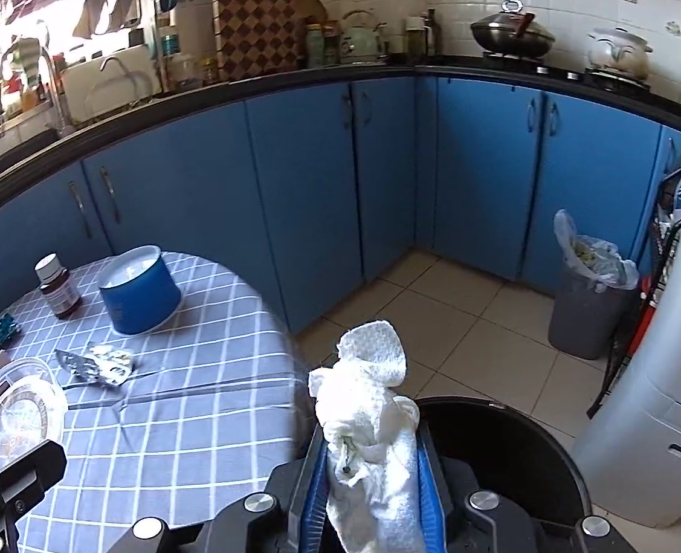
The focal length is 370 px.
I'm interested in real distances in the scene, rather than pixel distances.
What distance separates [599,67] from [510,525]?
146.0cm

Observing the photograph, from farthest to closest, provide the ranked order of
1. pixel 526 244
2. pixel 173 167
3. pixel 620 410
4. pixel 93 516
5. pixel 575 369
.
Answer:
1. pixel 526 244
2. pixel 575 369
3. pixel 173 167
4. pixel 620 410
5. pixel 93 516

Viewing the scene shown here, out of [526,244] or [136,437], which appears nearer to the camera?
[136,437]

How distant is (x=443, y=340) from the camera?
1.122m

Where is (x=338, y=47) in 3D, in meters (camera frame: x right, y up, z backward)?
(-0.028, 0.999, -1.390)

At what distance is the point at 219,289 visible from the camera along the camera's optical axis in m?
0.352

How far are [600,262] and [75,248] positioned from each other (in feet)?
4.154

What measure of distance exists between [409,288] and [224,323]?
3.646 ft

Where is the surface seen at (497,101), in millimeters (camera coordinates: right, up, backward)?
(485, 587, -1036)

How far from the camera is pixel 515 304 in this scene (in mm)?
1235

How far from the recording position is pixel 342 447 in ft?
0.329

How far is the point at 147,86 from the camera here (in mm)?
930

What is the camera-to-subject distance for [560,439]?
76.3cm

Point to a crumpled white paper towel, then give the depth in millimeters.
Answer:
[368,375], 116 millimeters

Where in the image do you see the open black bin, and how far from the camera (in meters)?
[527,440], 0.267 meters

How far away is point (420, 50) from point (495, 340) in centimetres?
127.6

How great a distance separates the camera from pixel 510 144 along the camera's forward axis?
1.075 metres

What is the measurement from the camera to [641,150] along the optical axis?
0.786 metres

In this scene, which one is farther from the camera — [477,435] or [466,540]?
[477,435]
